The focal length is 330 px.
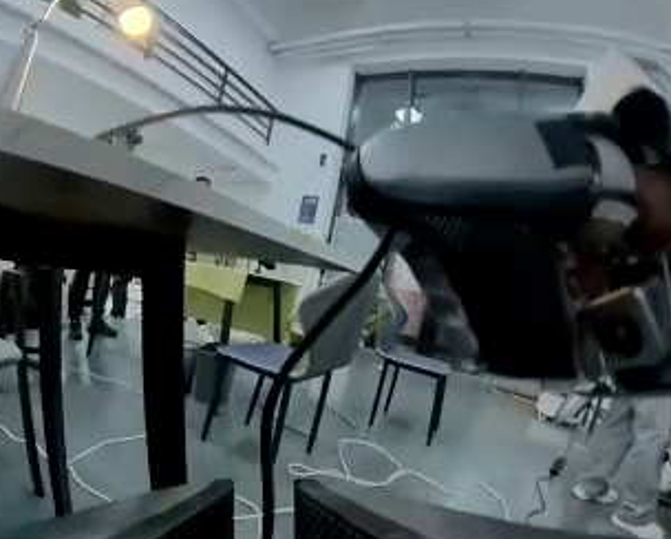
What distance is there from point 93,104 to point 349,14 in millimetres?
4105

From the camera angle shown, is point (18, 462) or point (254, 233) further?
point (18, 462)

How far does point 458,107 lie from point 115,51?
14.832 feet

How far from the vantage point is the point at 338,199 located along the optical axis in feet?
17.278

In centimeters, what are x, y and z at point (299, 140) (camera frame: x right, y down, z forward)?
(-54.6, -213.0, 541.6)

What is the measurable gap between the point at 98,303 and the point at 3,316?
60.09 inches

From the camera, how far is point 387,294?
186.9 centimetres

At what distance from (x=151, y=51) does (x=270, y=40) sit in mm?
2820

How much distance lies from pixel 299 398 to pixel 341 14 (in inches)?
227.17

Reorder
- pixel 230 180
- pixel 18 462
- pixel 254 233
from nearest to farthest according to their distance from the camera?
1. pixel 254 233
2. pixel 18 462
3. pixel 230 180

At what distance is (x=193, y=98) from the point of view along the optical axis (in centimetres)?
356.0

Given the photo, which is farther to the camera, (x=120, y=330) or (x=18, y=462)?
(x=120, y=330)

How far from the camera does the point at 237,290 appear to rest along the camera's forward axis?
1481mm

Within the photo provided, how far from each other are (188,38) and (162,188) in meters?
4.875

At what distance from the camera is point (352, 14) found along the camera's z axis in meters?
4.889

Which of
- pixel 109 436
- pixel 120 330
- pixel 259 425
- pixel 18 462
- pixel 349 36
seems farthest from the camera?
pixel 349 36

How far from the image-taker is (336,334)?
1.113 m

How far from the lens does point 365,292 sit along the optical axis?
3.901 feet

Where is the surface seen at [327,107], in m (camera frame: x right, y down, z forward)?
(-0.062, -2.633, 5.319)

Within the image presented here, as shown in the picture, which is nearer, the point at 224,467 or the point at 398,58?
the point at 224,467

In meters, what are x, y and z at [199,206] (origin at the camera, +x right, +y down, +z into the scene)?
(-0.070, -0.035, 0.166)

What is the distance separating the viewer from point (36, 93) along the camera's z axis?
8.448ft

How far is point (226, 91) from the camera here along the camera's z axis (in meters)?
4.459
